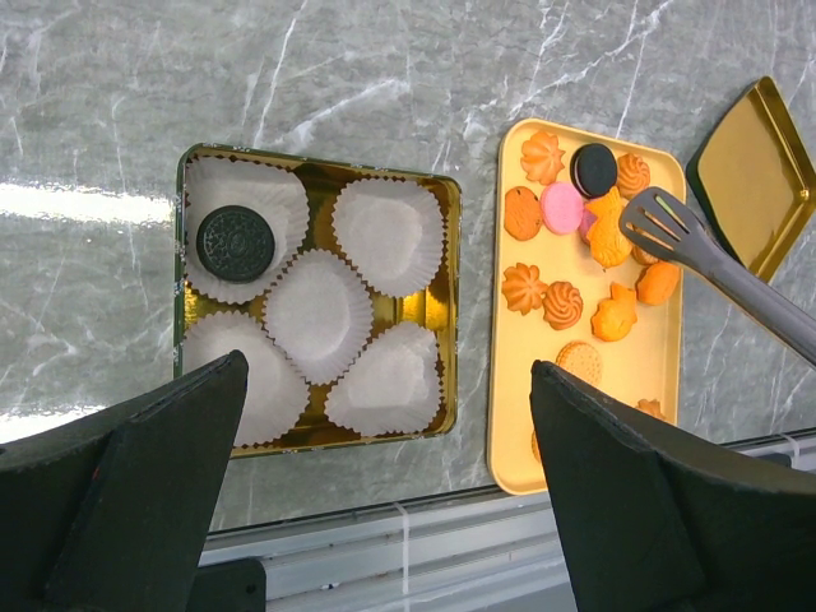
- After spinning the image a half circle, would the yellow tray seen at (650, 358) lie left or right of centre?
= left
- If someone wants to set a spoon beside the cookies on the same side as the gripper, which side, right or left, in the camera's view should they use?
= left
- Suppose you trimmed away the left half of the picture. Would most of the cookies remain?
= yes
